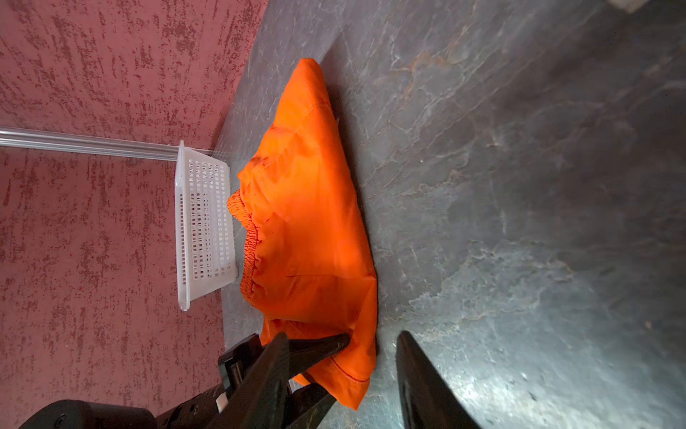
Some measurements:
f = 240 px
The spot at pixel column 508, row 53 sits 12.8 centimeters from the camera.
The depth of the spot at pixel column 206, row 288 is 50.3 centimeters.
The camera's distance to the spot at pixel column 607, row 284 comes out to 10.1 centimeters.
In camera coordinates, the spot at pixel column 455, row 236 has a depth of 15.2 centimeters.
From the spot at pixel column 121, row 398 to the spot at pixel column 206, row 288 it is 39.3 centimeters.
Looking at the spot at pixel column 144, row 178 and the spot at pixel column 121, row 398, the camera sits closer to the spot at pixel column 121, row 398.
